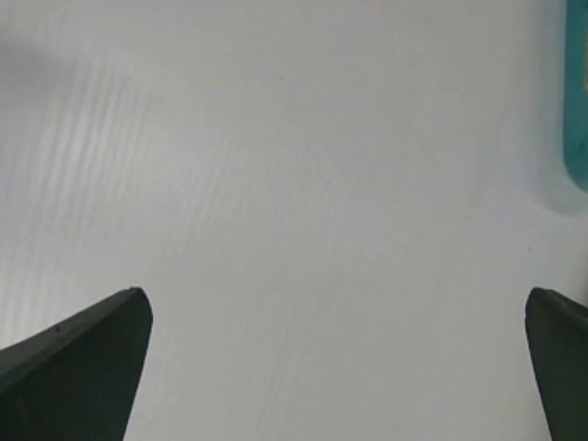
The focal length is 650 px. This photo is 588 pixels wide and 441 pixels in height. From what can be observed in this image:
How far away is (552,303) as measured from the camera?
130 millimetres

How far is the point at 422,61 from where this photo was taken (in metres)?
0.327

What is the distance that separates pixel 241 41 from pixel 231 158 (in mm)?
48

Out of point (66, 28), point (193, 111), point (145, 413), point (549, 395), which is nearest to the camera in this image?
point (549, 395)

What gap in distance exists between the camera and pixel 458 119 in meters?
0.357

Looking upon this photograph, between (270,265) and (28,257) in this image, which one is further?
(270,265)

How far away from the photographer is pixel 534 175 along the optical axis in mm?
419

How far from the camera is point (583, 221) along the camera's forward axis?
48.0cm

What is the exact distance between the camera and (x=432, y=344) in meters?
0.402

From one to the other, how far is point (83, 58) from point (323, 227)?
0.138 m

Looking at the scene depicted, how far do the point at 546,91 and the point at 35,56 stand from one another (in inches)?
12.03

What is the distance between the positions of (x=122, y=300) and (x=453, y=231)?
27.8cm

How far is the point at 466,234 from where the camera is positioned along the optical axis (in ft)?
1.284

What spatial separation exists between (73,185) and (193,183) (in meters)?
0.048

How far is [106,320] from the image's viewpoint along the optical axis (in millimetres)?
128

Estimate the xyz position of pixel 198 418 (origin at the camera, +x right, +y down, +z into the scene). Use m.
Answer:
(-0.044, 0.092, 0.303)

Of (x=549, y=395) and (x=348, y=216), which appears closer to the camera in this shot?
(x=549, y=395)

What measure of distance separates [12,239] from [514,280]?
0.331m

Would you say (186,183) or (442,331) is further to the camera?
(442,331)

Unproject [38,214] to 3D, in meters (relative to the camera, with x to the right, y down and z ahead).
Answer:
(-0.089, -0.002, 0.233)

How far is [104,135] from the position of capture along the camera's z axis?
9.44 inches

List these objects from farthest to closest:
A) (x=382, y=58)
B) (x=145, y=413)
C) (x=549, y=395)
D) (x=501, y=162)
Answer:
(x=501, y=162)
(x=382, y=58)
(x=145, y=413)
(x=549, y=395)

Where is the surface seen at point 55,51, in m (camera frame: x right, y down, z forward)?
(-0.079, -0.056, 0.222)
